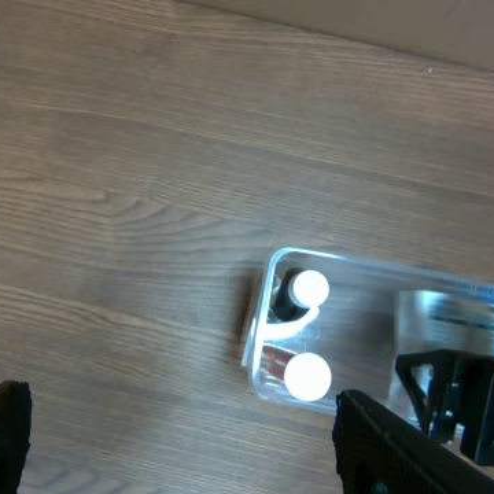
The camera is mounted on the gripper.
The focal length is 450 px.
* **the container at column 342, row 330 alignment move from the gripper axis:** right 17.2 centimeters, down 21.7 centimeters
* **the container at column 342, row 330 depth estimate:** 47.8 centimeters
